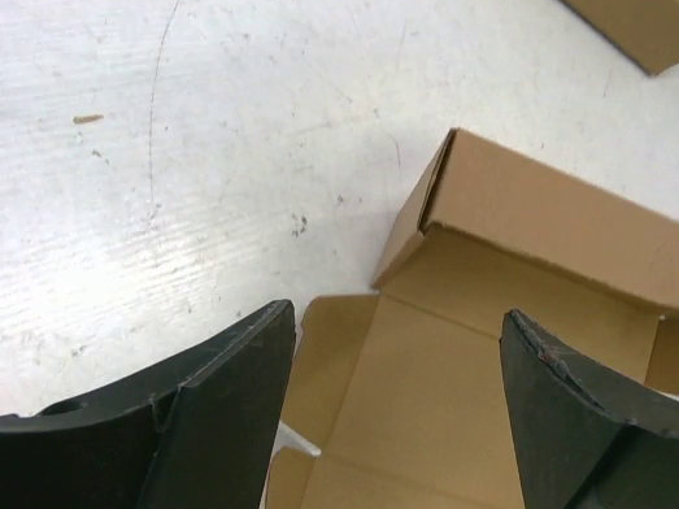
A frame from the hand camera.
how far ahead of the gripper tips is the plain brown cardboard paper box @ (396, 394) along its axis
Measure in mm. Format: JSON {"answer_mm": 38}
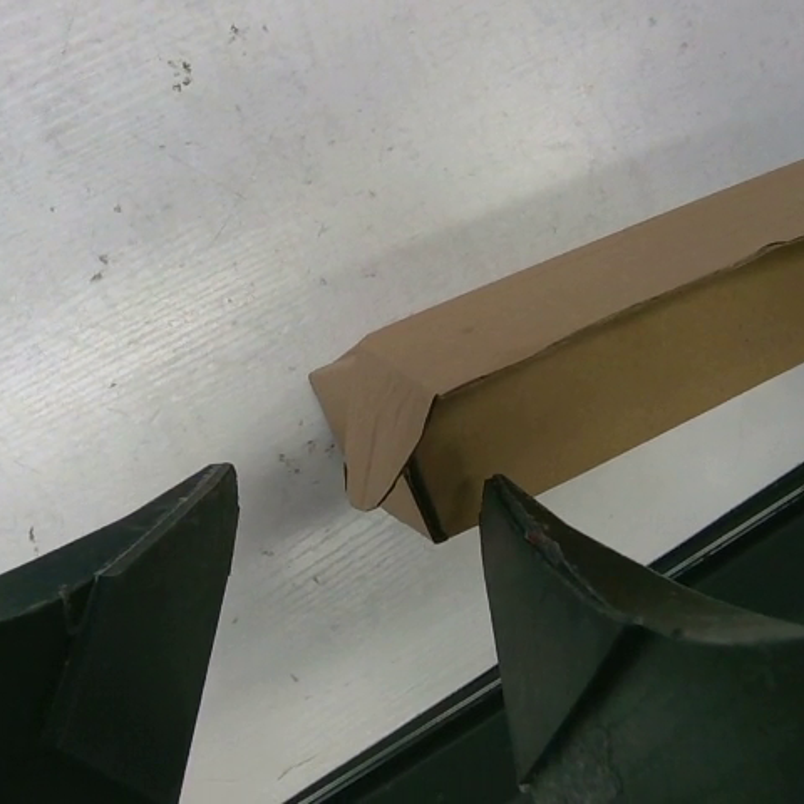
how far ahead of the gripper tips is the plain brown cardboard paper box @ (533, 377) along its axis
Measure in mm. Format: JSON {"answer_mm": 37}
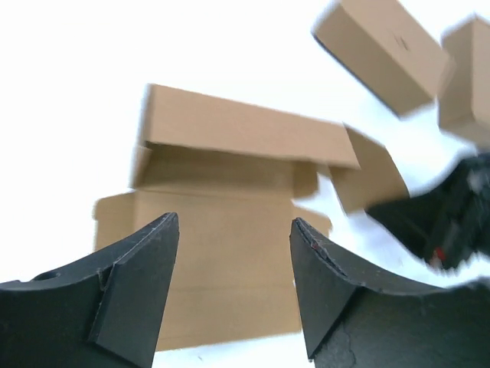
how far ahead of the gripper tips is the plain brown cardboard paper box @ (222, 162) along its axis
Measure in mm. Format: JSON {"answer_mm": 134}
